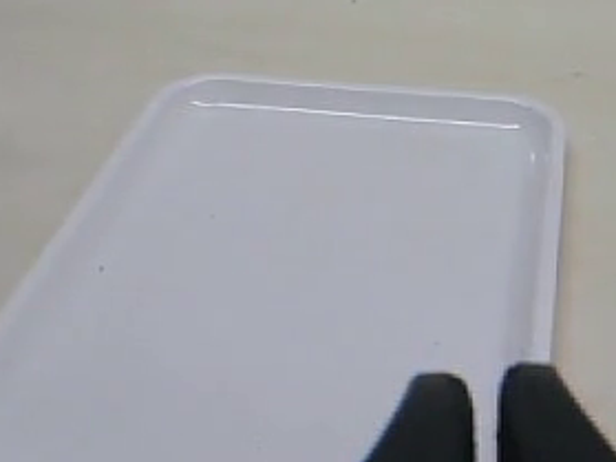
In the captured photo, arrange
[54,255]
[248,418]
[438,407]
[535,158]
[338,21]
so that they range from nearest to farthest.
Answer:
[438,407], [248,418], [54,255], [535,158], [338,21]

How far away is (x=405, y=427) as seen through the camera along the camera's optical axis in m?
0.10

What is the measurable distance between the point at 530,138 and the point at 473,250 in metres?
0.09

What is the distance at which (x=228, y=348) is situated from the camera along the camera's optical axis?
0.41 metres

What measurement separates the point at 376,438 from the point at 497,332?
68 millimetres

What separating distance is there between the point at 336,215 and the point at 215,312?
2.97 inches

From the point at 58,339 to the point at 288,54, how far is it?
23.6 centimetres

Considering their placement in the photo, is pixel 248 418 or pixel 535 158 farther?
pixel 535 158

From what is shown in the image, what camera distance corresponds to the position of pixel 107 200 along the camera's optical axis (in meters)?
0.47

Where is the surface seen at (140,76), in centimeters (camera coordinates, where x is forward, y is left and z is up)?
(57.6, 8.6, 8.0)

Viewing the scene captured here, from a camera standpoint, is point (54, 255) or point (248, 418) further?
point (54, 255)

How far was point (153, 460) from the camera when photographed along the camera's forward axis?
364 millimetres

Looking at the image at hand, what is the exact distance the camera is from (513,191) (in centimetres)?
47.5

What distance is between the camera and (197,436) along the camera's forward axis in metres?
0.37

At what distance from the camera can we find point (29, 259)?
455 mm

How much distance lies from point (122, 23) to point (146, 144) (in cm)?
14.3

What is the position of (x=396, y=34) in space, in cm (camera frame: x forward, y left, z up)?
(60.6, -4.9, 11.0)

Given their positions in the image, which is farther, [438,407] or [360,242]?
[360,242]

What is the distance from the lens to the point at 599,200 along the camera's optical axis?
0.47 metres

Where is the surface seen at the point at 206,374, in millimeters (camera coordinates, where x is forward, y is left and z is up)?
(395, 35, -51)

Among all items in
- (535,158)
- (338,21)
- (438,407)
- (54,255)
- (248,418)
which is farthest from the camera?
(338,21)

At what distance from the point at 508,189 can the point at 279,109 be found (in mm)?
128

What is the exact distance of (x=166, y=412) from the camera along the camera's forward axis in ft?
1.25
